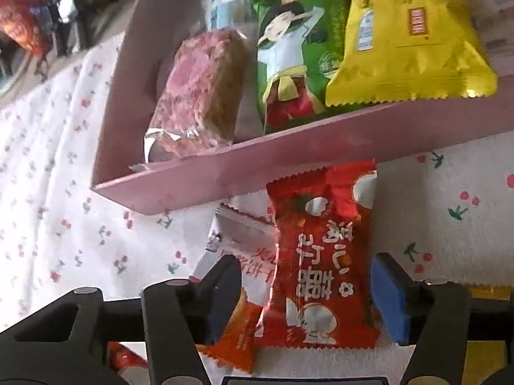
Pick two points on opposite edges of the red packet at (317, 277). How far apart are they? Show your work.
Real size ~ 7.6 cm
Edges: (317, 170), (317, 347)
Apparent size = 347 - 170 = 177 px
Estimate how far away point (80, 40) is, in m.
1.047
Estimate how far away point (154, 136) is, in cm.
18.7
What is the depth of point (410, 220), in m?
0.177
